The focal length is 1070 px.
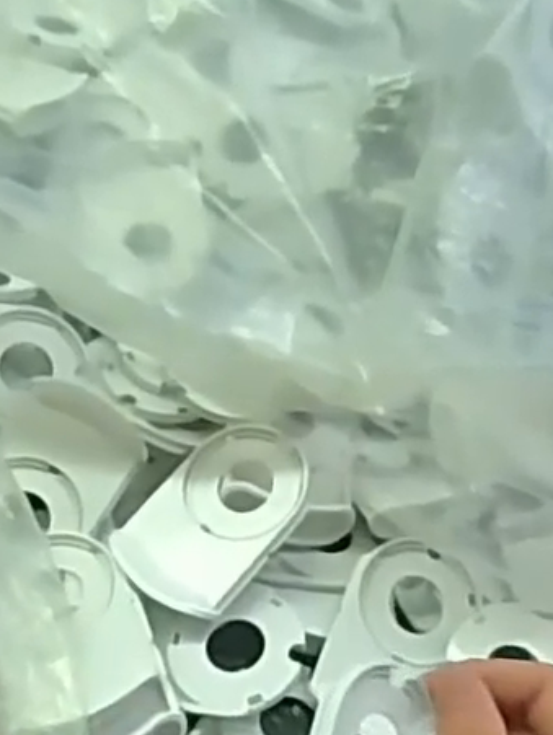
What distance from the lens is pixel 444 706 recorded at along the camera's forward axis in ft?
1.068

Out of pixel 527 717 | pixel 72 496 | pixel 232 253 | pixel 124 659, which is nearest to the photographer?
pixel 527 717

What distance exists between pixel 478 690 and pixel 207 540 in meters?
0.141

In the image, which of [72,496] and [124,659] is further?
[72,496]

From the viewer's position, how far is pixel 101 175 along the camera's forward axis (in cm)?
50.9

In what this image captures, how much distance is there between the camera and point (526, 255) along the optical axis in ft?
1.609

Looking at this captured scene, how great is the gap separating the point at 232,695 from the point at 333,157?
266mm

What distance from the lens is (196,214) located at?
50.8 cm

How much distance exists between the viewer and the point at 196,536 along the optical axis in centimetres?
43.3

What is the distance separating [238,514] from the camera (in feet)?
1.432

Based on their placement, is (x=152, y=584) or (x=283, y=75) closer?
(x=152, y=584)

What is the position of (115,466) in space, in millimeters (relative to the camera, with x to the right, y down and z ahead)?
(-68, 42, 445)

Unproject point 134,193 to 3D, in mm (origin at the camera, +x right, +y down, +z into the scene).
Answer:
(-67, -82, 506)

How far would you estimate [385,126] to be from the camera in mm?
496

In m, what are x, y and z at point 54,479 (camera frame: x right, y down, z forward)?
(-0.093, 0.047, 0.445)

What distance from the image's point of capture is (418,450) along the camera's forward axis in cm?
48.3

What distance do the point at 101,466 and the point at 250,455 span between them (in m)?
0.062

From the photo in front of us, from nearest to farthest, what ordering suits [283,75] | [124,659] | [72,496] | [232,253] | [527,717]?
[527,717] < [124,659] < [72,496] < [232,253] < [283,75]

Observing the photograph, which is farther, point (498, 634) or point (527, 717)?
point (498, 634)

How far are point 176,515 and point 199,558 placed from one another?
23 millimetres

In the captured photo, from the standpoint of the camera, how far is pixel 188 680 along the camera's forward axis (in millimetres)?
406

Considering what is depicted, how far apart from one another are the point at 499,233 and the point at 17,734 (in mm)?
296

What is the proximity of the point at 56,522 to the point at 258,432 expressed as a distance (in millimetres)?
93
